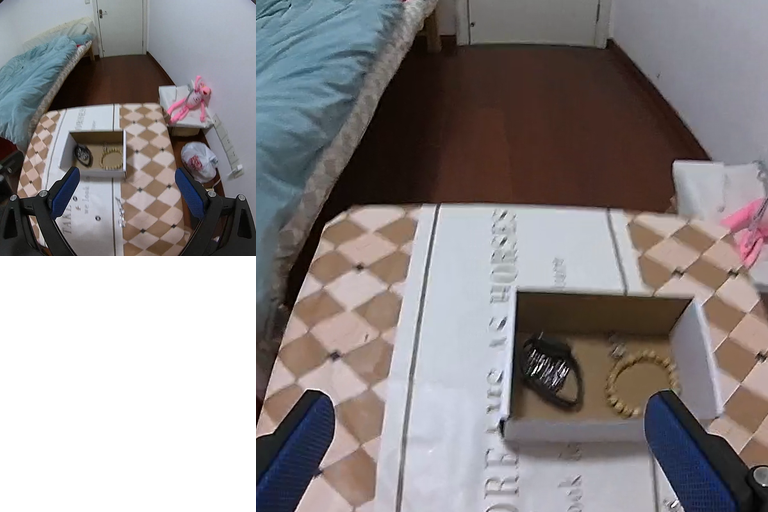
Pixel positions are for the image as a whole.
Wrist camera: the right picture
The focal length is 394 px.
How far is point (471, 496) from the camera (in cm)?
29.8
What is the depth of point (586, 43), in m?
2.093
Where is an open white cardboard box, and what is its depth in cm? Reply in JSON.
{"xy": [699, 358], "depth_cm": 31.3}
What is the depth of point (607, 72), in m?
1.862
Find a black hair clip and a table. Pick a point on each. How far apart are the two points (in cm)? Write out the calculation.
Black hair clip: pixel (549, 368), depth ≈ 36.1 cm
Table: pixel (344, 307), depth ≈ 41.9 cm
Difference across the image ≈ 22.4 cm
Depth difference = 41.9 − 36.1 = 5.8 cm
Distance = √(difference across the image² + depth difference²) = √(22.4² + 5.8²) = 23.1 cm
